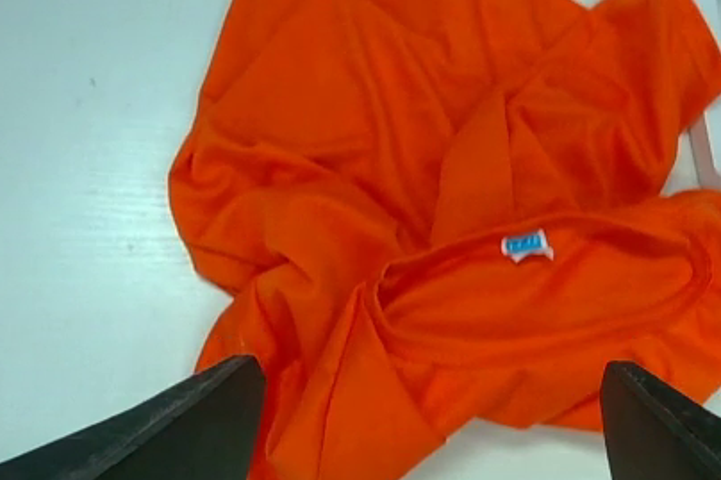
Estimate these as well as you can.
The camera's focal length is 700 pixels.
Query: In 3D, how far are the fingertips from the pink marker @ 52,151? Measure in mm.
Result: Not found
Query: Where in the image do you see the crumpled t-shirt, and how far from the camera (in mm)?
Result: 461,159, 421 mm
